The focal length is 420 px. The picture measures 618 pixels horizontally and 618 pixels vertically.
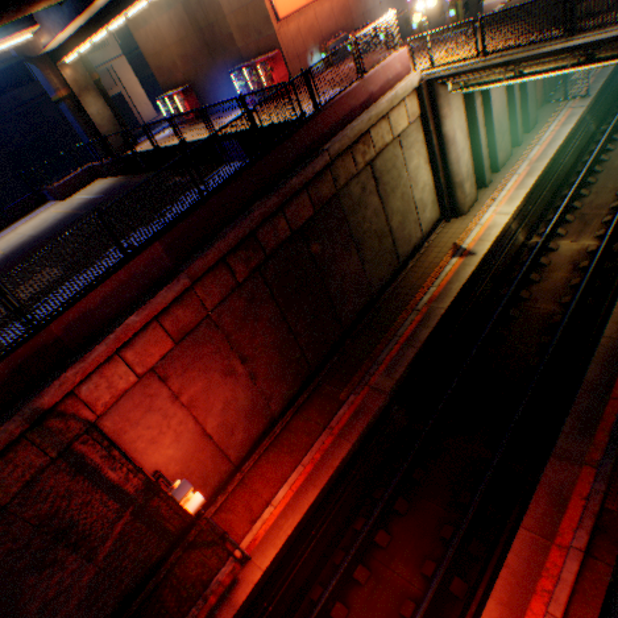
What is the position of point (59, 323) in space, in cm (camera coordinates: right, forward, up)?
(-525, 857, -31)

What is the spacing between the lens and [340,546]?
11.4 m

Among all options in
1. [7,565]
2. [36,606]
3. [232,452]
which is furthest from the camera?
[232,452]

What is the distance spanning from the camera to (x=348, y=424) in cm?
1281

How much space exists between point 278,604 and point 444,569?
13.9ft

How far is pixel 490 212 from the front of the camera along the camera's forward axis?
60.9 ft

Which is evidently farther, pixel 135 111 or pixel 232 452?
pixel 135 111

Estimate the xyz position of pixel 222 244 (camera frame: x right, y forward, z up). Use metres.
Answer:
(-2.26, 10.77, 1.66)

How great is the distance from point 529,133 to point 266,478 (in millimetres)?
21665

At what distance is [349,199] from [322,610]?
11903 mm

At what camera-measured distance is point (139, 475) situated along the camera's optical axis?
10.3 metres

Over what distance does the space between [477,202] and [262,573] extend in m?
17.1

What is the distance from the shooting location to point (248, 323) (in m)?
12.1

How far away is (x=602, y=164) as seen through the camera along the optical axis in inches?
808

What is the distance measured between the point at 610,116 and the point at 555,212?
9.27m

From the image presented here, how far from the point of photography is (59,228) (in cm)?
1931

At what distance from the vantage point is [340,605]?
33.6 feet

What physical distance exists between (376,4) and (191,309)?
977 inches

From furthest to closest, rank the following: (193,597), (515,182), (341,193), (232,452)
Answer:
(515,182), (341,193), (232,452), (193,597)

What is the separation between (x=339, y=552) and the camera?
11182 millimetres

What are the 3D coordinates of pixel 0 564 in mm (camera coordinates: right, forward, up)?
(-6417, 8336, -5315)

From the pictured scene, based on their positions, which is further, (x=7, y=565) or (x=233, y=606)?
(x=233, y=606)

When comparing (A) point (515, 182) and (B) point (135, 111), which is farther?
(B) point (135, 111)
